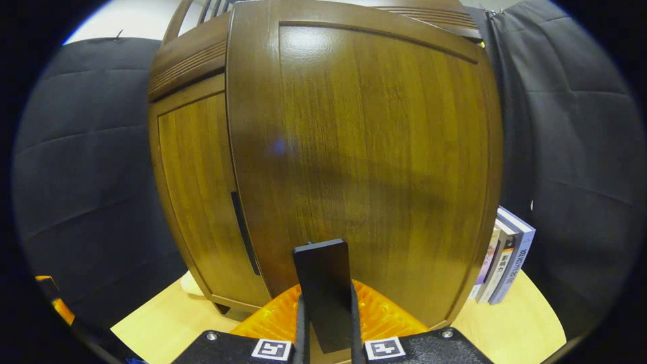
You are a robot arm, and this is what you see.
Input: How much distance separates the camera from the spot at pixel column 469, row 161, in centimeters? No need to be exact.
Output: 18 cm, roughly.
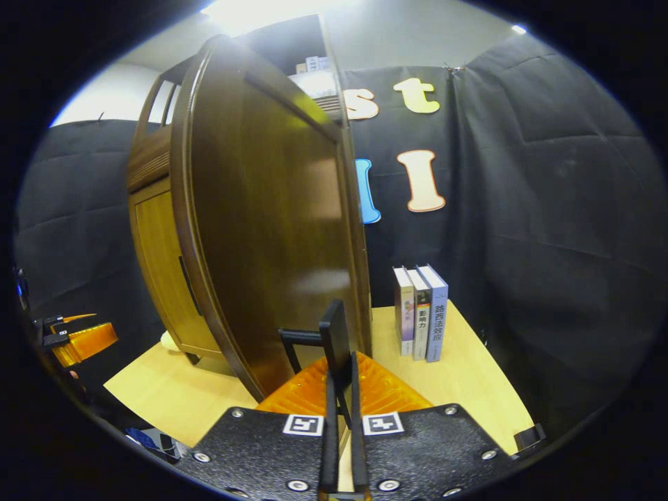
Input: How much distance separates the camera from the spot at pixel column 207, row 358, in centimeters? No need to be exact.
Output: 56 cm, roughly.
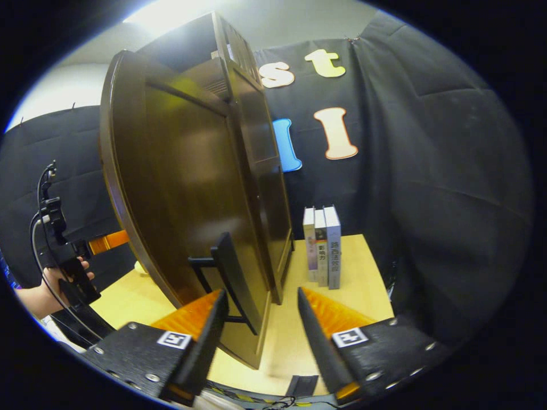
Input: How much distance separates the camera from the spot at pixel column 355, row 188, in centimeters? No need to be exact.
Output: 84 cm, roughly.
